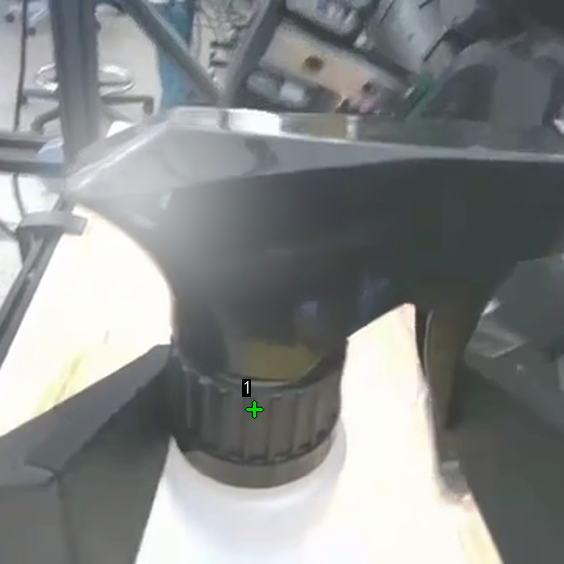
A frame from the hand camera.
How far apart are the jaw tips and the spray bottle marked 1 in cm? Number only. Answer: 2.9
